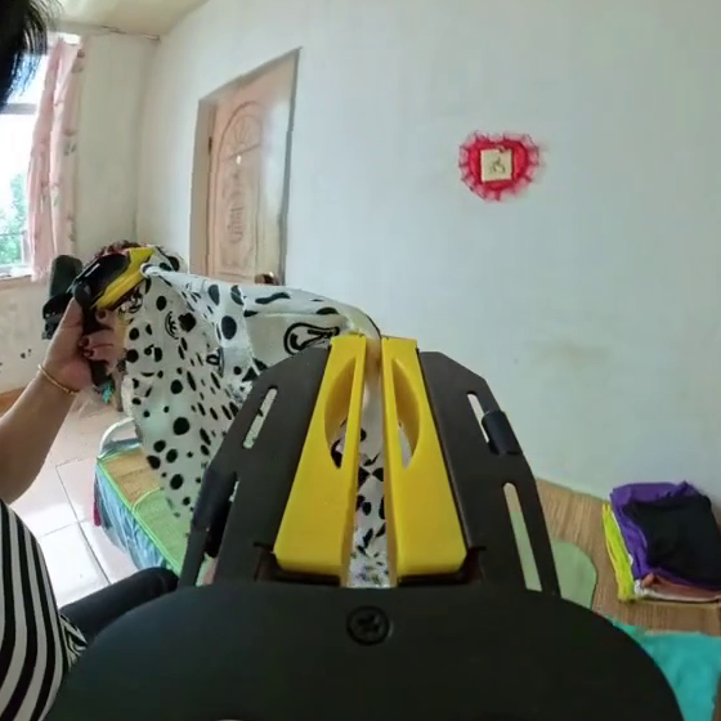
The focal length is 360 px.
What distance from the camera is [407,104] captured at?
1.123 meters

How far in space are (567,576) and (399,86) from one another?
1.647m

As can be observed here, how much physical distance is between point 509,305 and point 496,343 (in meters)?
0.131

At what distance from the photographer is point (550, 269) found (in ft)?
3.234

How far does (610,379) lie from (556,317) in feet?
0.824

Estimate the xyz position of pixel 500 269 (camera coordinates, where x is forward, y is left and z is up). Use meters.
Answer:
(1.085, -0.449, 0.289)

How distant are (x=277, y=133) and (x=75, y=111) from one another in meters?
1.899

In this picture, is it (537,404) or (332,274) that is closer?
(537,404)

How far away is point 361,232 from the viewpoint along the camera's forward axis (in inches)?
53.92

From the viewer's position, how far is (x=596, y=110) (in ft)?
2.526

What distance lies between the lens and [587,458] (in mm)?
1006

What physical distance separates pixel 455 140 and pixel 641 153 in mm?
606

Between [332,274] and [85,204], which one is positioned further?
[85,204]

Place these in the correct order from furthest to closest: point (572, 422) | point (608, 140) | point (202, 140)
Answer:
point (202, 140), point (572, 422), point (608, 140)

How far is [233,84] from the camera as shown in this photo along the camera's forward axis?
5.368 feet

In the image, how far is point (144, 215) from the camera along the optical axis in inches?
96.02

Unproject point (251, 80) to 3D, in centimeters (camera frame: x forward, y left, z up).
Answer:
(156.5, 60.2, 152.2)

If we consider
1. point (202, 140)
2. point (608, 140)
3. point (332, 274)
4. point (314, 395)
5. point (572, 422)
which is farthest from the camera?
point (202, 140)

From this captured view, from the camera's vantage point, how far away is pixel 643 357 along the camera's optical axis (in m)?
0.852

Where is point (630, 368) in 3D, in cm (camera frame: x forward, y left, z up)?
(88.2, -78.7, -3.0)

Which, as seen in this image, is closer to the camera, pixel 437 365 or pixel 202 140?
pixel 437 365

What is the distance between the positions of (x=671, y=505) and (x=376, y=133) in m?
1.558

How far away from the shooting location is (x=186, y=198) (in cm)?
205.0
